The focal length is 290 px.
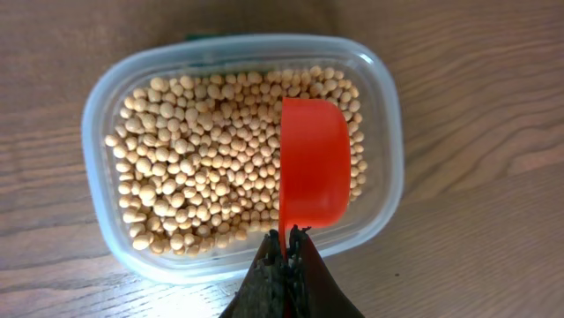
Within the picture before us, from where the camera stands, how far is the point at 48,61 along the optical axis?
17.8 centimetres

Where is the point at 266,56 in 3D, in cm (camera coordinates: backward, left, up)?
(-15.1, 0.7, 5.3)

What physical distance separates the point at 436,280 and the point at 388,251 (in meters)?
0.06

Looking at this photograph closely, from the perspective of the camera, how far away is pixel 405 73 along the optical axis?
0.792 ft

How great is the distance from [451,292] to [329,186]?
0.25 meters

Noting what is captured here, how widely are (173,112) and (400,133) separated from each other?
0.411 feet

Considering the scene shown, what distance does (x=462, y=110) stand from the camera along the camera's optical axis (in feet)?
0.85

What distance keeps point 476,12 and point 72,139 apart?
34.0cm

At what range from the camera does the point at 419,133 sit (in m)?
0.25

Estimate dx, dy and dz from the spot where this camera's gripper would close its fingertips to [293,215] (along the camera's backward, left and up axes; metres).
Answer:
(-0.019, -0.006, 0.012)

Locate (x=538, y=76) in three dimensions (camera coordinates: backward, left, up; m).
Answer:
(-0.277, -0.253, 0.079)

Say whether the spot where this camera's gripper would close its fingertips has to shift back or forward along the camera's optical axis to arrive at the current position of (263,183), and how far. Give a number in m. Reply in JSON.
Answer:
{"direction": "forward", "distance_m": 0.072}

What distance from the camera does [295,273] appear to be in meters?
0.07

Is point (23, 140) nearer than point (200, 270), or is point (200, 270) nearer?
point (200, 270)

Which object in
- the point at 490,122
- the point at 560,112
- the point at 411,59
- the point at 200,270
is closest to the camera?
the point at 200,270

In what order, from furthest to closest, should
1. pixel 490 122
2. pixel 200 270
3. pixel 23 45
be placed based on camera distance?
pixel 490 122
pixel 23 45
pixel 200 270

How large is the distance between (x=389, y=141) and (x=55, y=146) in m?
0.21

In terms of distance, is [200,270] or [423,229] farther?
[423,229]

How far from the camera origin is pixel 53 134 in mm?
183

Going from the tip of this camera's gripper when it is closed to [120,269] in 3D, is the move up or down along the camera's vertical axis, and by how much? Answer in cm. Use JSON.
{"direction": "down", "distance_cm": 4.5}

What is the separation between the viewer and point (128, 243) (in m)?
0.14

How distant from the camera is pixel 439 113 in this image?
0.25 meters

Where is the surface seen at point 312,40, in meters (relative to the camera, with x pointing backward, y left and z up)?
(-0.150, -0.017, 0.061)

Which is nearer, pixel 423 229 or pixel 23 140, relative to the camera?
pixel 23 140

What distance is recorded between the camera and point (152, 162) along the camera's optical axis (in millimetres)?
147

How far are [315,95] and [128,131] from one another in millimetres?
103

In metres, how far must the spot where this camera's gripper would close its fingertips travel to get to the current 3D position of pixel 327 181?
0.04
